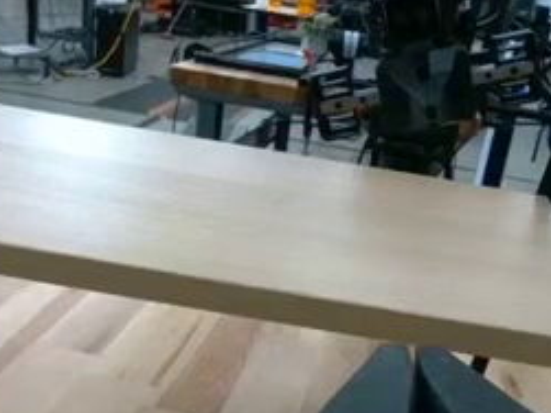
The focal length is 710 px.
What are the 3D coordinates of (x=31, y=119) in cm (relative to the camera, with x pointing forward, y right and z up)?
(41.7, -13.4, 4.7)

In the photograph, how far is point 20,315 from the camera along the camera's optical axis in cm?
49.6

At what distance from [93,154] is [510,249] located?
0.21 m

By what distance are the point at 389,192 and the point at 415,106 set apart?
0.23 metres

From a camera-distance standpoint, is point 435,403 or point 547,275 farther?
point 547,275

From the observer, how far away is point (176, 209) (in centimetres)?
30.4

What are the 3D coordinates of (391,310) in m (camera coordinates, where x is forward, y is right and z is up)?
(0.238, 0.040, -0.036)

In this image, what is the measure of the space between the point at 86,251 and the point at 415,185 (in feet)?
0.65

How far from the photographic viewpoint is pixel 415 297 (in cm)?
24.7

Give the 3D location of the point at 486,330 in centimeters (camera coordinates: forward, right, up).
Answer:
(23.4, 7.2, -4.2)

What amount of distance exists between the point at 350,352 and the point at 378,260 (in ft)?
0.75

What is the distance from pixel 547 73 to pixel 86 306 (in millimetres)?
395

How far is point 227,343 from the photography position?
0.49 metres

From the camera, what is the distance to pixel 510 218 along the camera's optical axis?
1.152 ft

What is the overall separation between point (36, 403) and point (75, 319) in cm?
9.6

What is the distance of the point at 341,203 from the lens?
0.34 metres

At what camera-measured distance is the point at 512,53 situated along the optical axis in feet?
1.85

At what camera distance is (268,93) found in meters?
1.79

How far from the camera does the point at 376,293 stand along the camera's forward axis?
0.25m
